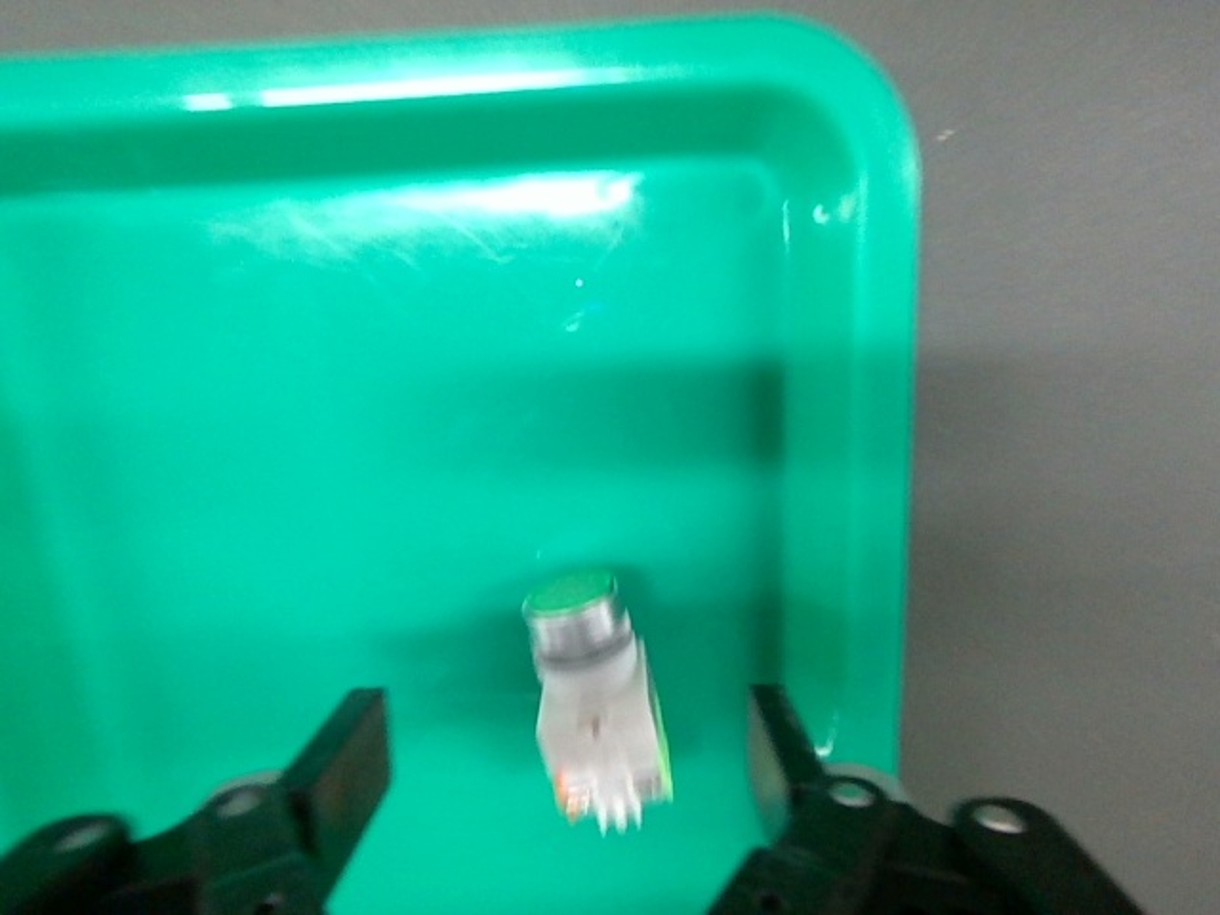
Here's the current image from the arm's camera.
Seen from the camera, the green tray near [382, 382] lies at a depth of 7.9 inches.
A grasp on the pale-green-capped button near [593, 696] requires a jaw opening of about 1.2 inches.
Along the camera's viewing axis, the pale-green-capped button near [593, 696] is 7.5 inches out.
Measured end to end, the pale-green-capped button near [593, 696] is approximately 2.7 inches.
